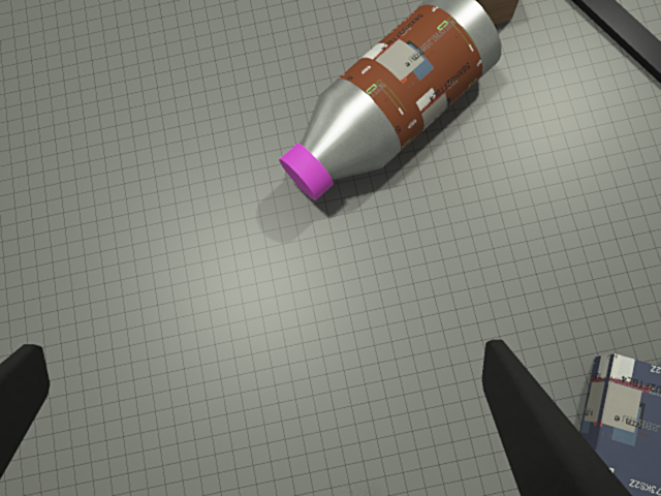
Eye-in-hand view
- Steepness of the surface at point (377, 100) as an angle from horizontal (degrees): 13
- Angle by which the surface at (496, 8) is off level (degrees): 90
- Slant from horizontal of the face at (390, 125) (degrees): 45
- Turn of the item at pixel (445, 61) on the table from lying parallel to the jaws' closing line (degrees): 42
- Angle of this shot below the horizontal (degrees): 76
